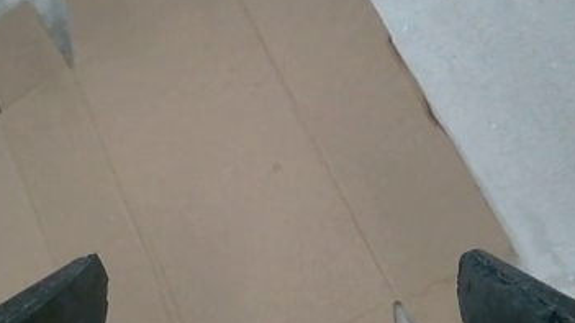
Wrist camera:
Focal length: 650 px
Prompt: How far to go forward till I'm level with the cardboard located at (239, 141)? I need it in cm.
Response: 12.3 cm.

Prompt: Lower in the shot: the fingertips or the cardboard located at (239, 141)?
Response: The fingertips.

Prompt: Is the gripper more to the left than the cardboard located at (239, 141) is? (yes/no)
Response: No.

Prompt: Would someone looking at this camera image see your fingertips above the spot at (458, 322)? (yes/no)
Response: Yes.

